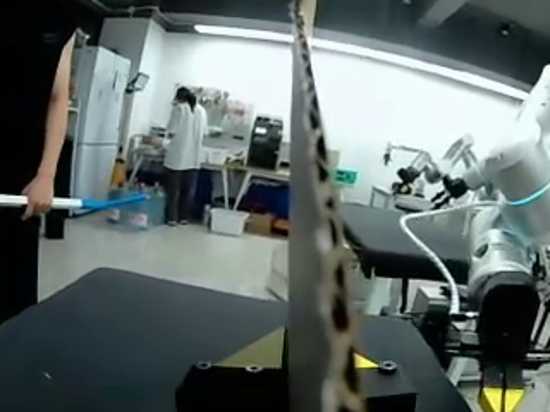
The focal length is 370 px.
(1) 28 feet — is the point at [373, 71] closer than that to the camera?
Solution: yes
(2) How much is the distance from the point at [373, 218] to the point at [396, 218]?
Solution: ~0.6 feet
(3) I'm wondering how far the point at [98, 134] is from the point at [30, 321].
Solution: ~12.6 feet
(4) Estimate depth: the point at [396, 218].
Solution: ~6.6 feet
(5) Let me check the distance from the point at [373, 71] to the point at [440, 9].
Solution: ~4.6 feet
(6) Tell me whether the point at [373, 218] is closer to the camera than the point at [98, 134].
Solution: yes
